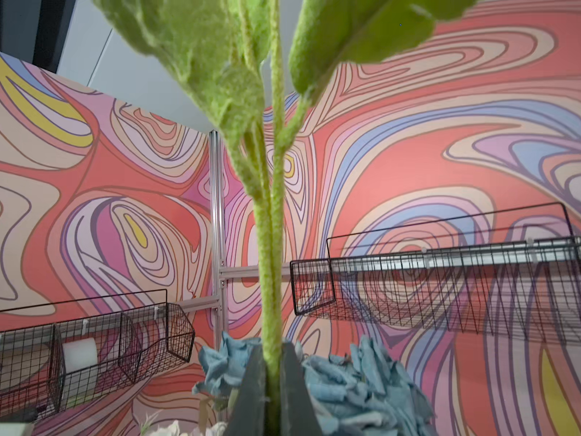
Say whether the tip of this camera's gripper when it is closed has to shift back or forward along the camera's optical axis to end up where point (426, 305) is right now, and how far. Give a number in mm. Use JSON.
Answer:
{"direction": "forward", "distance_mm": 391}

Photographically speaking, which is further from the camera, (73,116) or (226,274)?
(226,274)

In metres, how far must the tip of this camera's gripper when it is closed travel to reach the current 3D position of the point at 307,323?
0.584

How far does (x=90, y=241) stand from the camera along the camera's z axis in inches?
22.29

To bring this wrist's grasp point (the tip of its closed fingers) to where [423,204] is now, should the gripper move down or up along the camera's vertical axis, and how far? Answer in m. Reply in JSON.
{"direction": "up", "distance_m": 0.075}

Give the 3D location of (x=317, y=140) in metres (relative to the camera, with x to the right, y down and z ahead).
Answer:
(0.070, -0.202, 0.681)

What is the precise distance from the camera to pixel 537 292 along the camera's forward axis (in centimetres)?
39.9

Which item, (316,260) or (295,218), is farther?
(295,218)

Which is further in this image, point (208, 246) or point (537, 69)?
point (208, 246)

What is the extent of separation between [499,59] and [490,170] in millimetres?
189

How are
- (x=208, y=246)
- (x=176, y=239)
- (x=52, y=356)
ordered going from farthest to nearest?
(x=208, y=246), (x=176, y=239), (x=52, y=356)

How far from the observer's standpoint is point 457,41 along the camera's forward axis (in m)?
0.505

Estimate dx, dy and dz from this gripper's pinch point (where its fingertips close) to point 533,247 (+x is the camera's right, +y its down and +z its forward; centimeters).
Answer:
(35.0, -1.1, 27.7)

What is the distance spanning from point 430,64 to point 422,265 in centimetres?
39.2

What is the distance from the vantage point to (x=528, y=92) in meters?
0.433

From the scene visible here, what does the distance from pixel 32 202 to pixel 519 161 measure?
0.945 metres

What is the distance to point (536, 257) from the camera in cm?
36.7

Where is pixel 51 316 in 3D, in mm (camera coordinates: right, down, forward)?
(-515, 198, 488)

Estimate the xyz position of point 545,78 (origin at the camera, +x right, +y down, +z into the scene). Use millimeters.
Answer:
(408, -210, 423)

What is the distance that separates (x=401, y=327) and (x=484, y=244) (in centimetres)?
21.4

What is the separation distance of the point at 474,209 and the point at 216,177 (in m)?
0.744

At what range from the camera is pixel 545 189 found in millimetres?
408

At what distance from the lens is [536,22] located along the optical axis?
0.437 meters

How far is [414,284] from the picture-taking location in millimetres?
500

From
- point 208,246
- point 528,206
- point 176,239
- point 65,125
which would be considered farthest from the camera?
point 208,246

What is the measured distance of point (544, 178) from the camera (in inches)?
16.14

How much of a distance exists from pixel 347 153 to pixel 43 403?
0.784 meters
